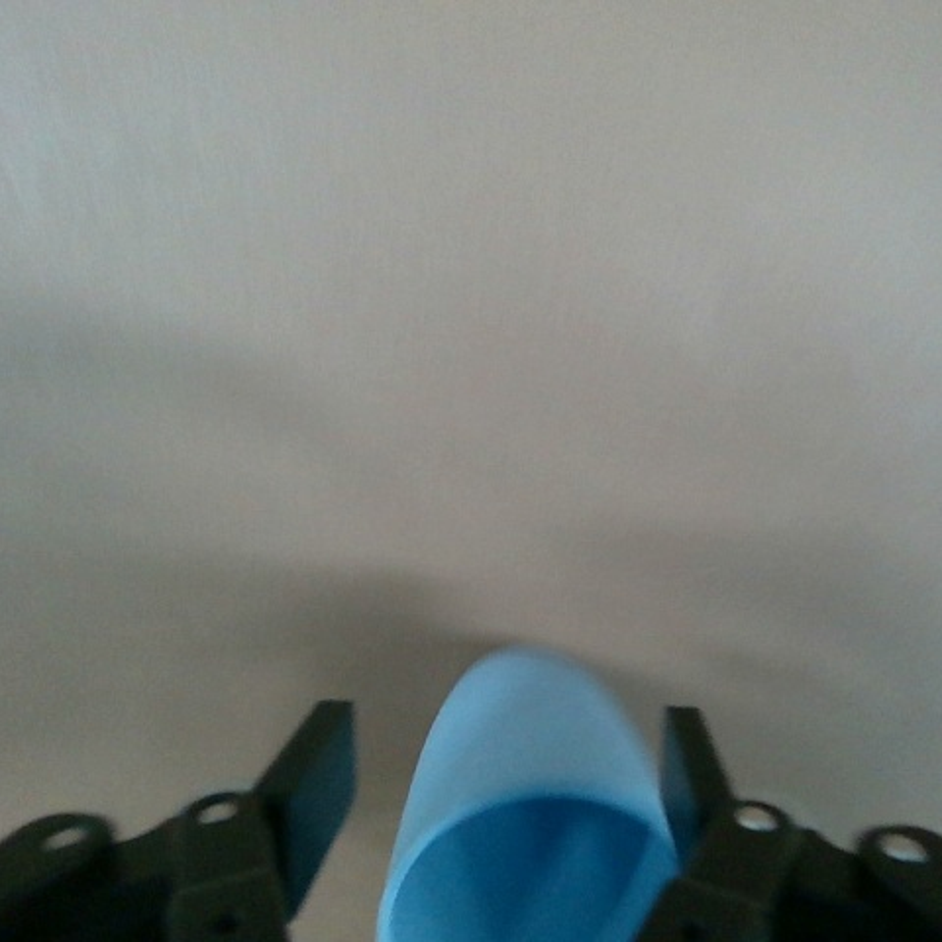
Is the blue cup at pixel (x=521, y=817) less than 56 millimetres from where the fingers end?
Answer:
no
